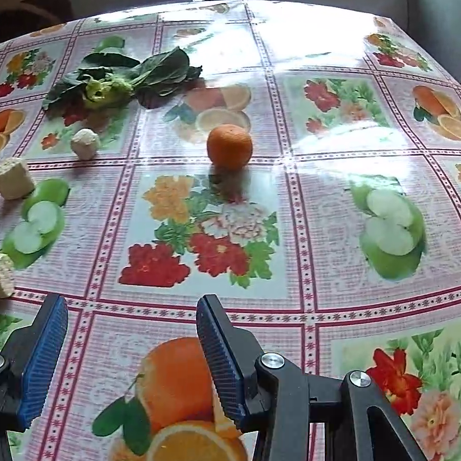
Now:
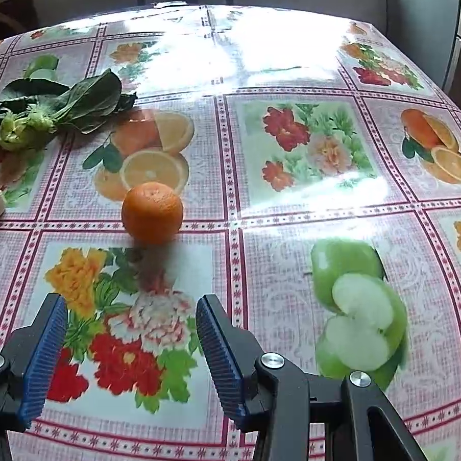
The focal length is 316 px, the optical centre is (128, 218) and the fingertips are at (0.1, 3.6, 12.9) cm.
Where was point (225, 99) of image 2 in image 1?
[273, 73]
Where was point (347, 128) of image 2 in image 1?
[369, 97]
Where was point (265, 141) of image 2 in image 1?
[306, 104]
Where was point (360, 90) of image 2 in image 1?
[379, 70]
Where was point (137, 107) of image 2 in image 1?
[202, 78]
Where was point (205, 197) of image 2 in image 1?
[265, 141]
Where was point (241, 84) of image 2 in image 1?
[283, 64]
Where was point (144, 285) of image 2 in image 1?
[226, 198]
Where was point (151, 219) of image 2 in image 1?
[231, 148]
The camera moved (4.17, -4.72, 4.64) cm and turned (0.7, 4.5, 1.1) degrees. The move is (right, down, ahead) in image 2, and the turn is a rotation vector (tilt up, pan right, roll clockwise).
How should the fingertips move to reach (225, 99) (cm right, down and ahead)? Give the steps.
Same point in image 1: (273, 73)
Lens distortion: too large to triangulate
Depth ~ 23.2 cm
Right of the camera ~ 7.8 cm
Down from the camera ~ -9.5 cm
From the fingertips = (right, down, depth) - fingertips = (7.8, -9.5, 23.2) - (0.1, 3.6, 12.9) = (7.7, -13.1, 10.3) cm
Between the fingers? no
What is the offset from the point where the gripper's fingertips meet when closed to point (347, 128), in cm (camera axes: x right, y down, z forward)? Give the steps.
Same point in image 1: (369, 97)
Lens distortion: too large to triangulate
Depth ~ 18.7 cm
Right of the camera ~ 16.4 cm
Down from the camera ~ -6.7 cm
From the fingertips = (right, down, depth) - fingertips = (16.4, -6.7, 18.7) - (0.1, 3.6, 12.9) = (16.3, -10.3, 5.8) cm
Between the fingers? no
